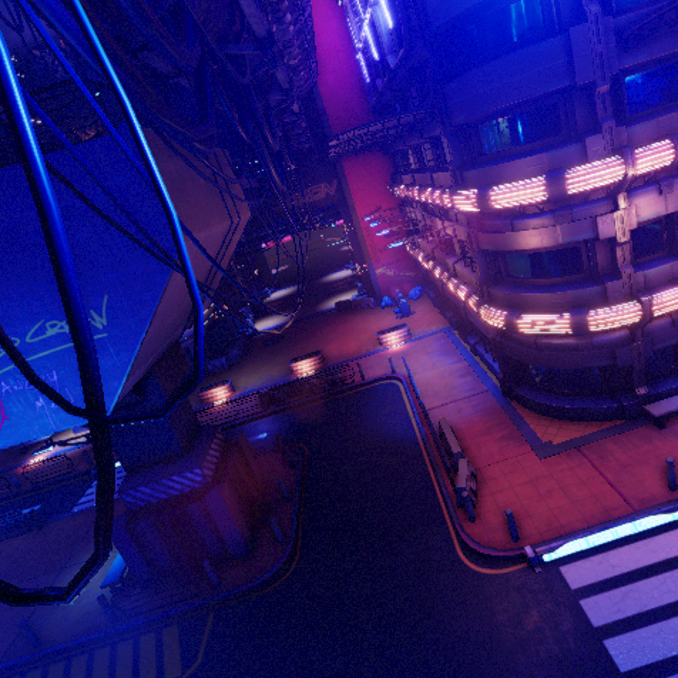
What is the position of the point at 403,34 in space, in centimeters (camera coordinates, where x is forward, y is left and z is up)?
(1673, -252, 1172)

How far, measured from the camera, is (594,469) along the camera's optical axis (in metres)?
14.7

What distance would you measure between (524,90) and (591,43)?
2.04 m

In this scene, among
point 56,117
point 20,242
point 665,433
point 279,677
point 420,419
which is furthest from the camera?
point 56,117

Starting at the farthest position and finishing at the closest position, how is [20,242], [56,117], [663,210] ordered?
[56,117] → [663,210] → [20,242]

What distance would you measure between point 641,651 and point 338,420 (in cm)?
1560

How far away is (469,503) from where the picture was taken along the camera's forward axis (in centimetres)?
1427

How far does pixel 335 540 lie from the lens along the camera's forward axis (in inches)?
639

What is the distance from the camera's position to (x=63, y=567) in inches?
788

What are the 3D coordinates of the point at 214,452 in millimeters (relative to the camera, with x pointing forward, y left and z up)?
(17662, 4541, -4140)

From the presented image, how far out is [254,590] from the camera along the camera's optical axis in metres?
15.5

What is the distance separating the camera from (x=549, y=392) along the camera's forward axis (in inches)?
707

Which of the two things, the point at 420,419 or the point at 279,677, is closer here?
the point at 279,677

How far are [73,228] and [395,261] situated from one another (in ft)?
97.3

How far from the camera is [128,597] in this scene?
17041 mm

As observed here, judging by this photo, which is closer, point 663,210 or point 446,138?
point 663,210

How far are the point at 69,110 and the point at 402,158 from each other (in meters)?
27.8

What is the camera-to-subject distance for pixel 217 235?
1486 centimetres

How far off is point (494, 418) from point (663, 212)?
390 inches

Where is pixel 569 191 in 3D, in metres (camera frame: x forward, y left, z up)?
(13.14, -7.05, 4.52)

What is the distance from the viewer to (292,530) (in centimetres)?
1717

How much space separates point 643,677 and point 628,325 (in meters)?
10.1

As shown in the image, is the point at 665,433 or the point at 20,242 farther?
the point at 665,433
